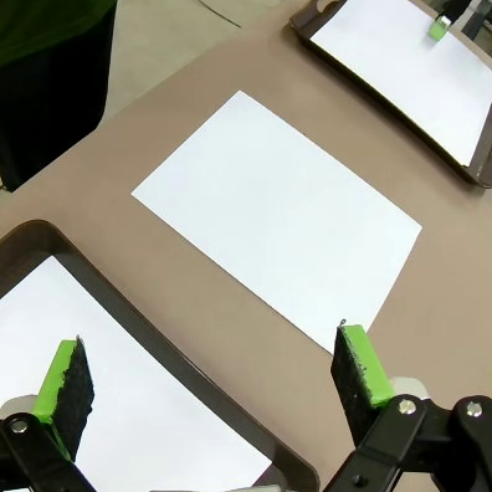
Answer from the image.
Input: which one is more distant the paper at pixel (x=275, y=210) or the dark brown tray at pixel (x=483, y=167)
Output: The dark brown tray.
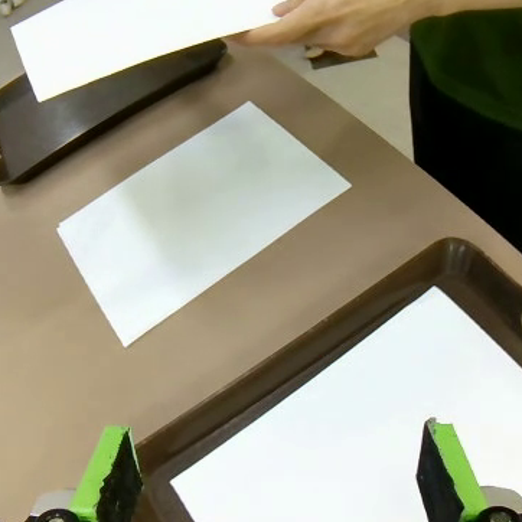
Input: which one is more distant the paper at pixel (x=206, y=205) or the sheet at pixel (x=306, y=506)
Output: The paper.
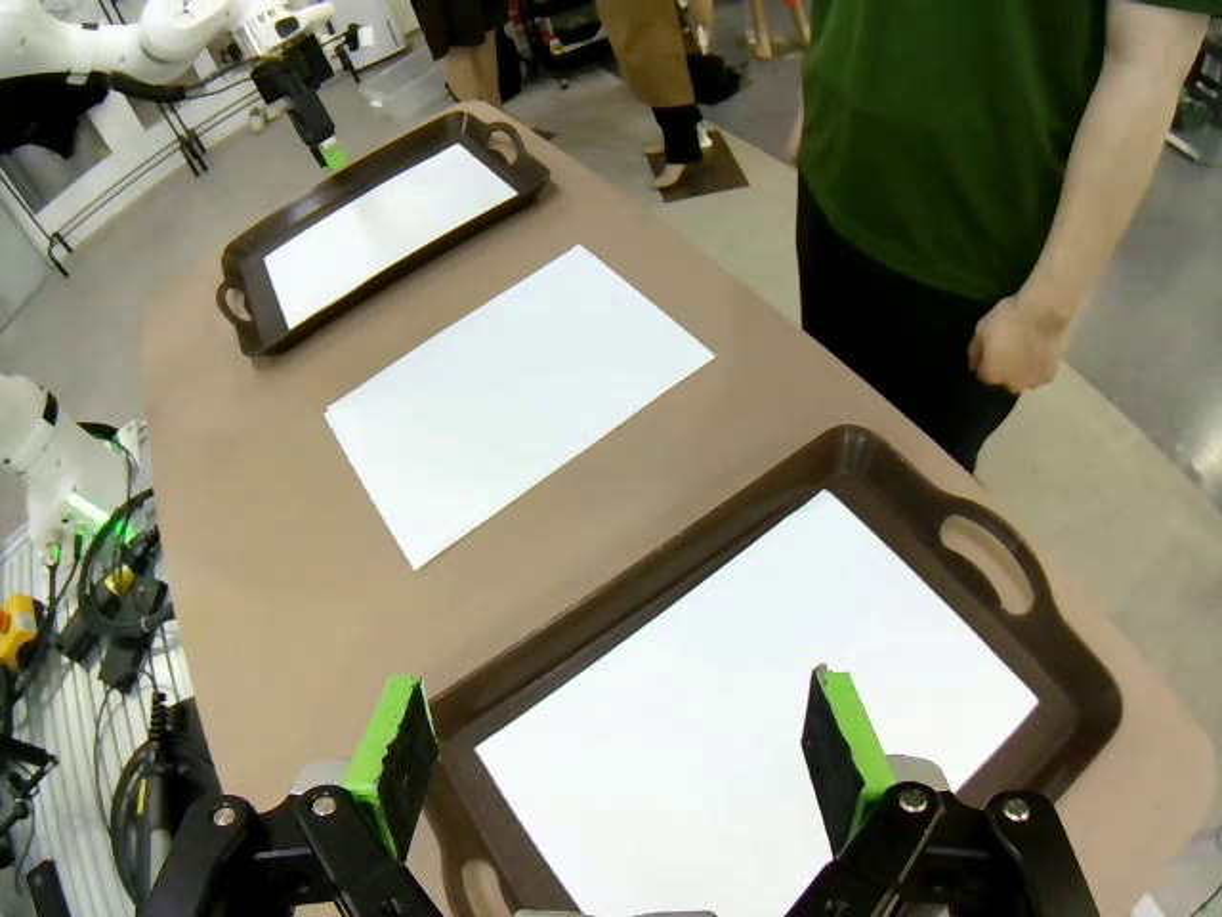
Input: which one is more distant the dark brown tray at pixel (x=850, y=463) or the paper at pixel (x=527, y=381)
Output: The paper.
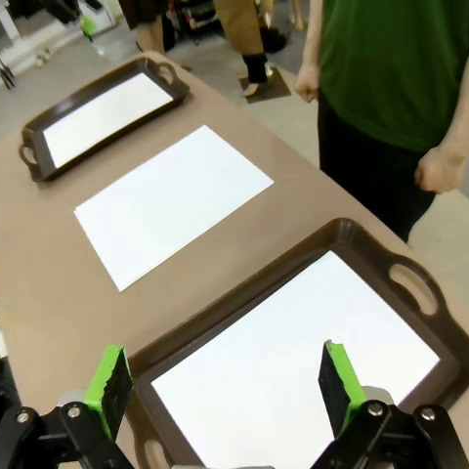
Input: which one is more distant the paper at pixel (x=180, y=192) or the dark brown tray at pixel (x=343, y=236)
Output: The paper.
